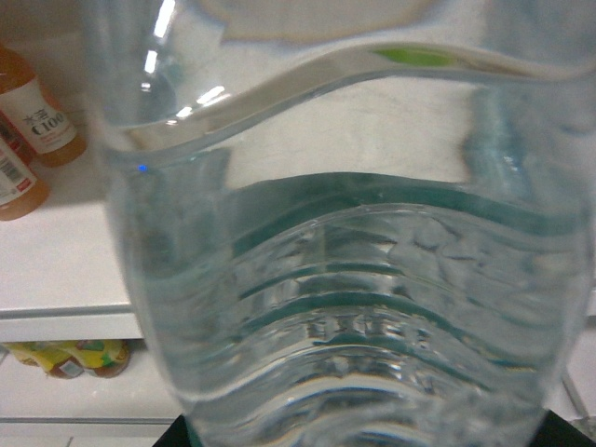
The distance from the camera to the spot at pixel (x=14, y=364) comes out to 64.0 centimetres.
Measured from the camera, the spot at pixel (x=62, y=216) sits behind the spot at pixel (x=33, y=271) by 5.8 centimetres.
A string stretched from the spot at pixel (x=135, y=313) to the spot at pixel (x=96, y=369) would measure 34.1 centimetres.
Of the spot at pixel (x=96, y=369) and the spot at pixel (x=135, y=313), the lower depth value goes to the spot at pixel (x=135, y=313).
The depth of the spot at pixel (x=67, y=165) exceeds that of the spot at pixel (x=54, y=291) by 16.2 centimetres.
